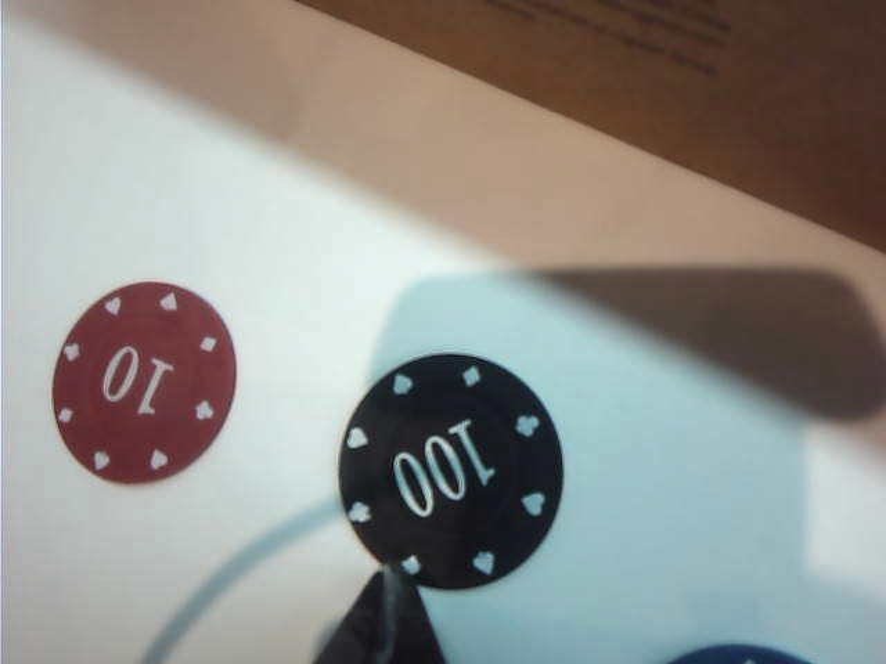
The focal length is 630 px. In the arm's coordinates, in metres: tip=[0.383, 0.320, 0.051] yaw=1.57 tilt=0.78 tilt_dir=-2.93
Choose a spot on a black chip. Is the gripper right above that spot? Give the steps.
Black chip: at (451, 471)
Going straight down, the gripper lands at: (410, 565)
Error right in the image ~ 0.006 m
Error up in the image ~ 0.016 m
Image right, in the arm's axes = (cos(yaw), sin(yaw)) = (cos(1.57), sin(1.57)) = (0.001, 1.000)
Image up, in the arm's axes = (-sin(yaw), cos(yaw)) = (-1.000, 0.001)
Move = error right * image right + error up * image up = 0.006 * (0.001, 1.000) + 0.016 * (-1.000, 0.001) = (-0.016, 0.006) m
Target = tip + move = (0.383, 0.320) + (-0.016, 0.006) = (0.367, 0.326) m
Distance to move = sqrt((-0.016)**2 + 0.006**2) = 0.017 m
Lined up (within 0.02 m)? 0.017 < 0.02, so yes
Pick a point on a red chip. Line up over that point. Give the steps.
Red chip: at (143, 381)
Going straight down, the gripper lands at: (410, 565)
Error right in the image ~ -0.054 m
Error up in the image ~ 0.032 m
Image right, in the arm's axes = (cos(yaw), sin(yaw)) = (cos(1.57), sin(1.57)) = (0.001, 1.000)
Image up, in the arm's axes = (-sin(yaw), cos(yaw)) = (-1.000, 0.001)
Move = error right * image right + error up * image up = -0.054 * (0.001, 1.000) + 0.032 * (-1.000, 0.001) = (-0.032, -0.054) m
Target = tip + move = (0.383, 0.320) + (-0.032, -0.054) = (0.351, 0.266) m
Distance to move = sqrt((-0.032)**2 + (-0.054)**2) = 0.063 m
Lined up before moving (within 0.02 m)? 0.063 >= 0.02, so no
